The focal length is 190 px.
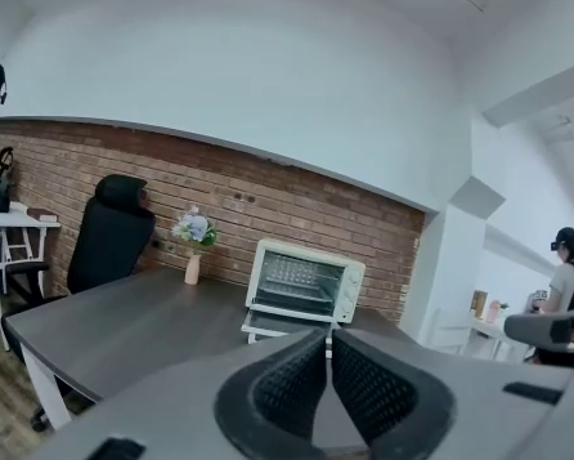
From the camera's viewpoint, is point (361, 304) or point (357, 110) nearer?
point (357, 110)

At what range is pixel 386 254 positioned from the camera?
41.82 inches

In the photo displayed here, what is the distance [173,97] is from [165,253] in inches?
32.43

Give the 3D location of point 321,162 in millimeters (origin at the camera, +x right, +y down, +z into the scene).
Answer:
(160, -329, 911)

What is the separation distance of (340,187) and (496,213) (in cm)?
122.2

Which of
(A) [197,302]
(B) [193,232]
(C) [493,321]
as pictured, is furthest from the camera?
(C) [493,321]

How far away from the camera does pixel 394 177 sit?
928 millimetres

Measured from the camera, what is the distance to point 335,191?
3.458 ft

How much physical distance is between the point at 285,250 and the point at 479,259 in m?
1.261

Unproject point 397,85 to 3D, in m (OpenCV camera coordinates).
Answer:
(0.651, -0.926, 0.932)

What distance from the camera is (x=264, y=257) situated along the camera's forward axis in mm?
728

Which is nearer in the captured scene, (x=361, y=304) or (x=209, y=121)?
(x=209, y=121)

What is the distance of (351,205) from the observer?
1058 millimetres

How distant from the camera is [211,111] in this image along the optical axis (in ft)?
2.913

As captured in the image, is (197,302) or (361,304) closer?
(197,302)

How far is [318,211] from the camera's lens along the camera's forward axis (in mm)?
1050

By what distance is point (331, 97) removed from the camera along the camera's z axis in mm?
913

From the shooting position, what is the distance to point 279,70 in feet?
2.960

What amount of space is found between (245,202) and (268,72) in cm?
72.0

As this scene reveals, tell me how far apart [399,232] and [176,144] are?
1411mm

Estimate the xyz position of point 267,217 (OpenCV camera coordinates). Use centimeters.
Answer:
(-10.6, -6.8, 103.7)

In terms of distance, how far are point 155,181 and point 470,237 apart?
1903 mm

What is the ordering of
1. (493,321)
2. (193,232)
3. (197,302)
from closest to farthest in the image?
(197,302)
(193,232)
(493,321)
